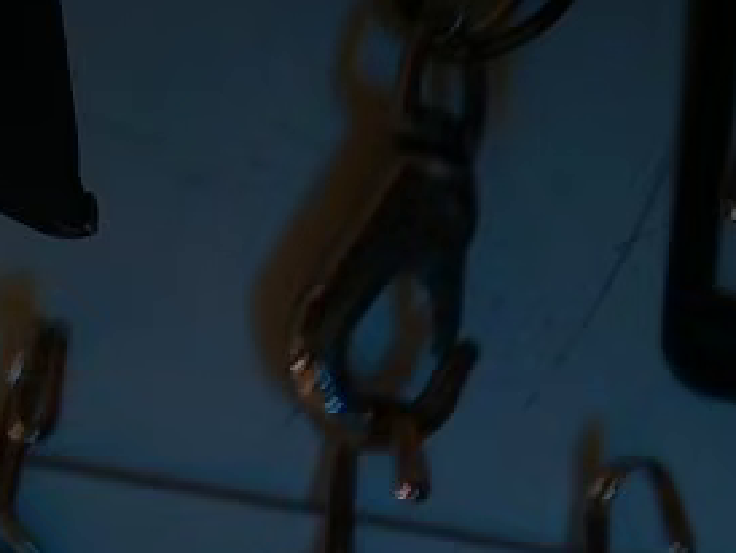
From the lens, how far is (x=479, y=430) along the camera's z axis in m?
0.160

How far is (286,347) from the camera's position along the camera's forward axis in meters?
0.148

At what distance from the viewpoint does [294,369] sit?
0.148 meters

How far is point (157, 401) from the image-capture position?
0.139 m

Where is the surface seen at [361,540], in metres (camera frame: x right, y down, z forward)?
(-0.001, 0.038, 0.149)

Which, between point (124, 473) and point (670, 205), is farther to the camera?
point (670, 205)

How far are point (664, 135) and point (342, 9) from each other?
61 millimetres

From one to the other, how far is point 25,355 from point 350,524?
0.166ft

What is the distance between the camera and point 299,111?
15.3 centimetres

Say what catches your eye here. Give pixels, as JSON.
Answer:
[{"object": "clasp", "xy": [393, 315]}]

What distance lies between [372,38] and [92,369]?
0.064 m

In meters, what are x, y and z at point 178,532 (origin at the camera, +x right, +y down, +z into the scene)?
(-0.025, 0.034, 0.138)

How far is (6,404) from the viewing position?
13.0cm

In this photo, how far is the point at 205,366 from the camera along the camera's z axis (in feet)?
0.467

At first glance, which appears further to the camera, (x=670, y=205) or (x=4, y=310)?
(x=670, y=205)

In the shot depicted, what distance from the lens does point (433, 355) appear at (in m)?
0.158

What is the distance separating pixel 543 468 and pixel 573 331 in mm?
22
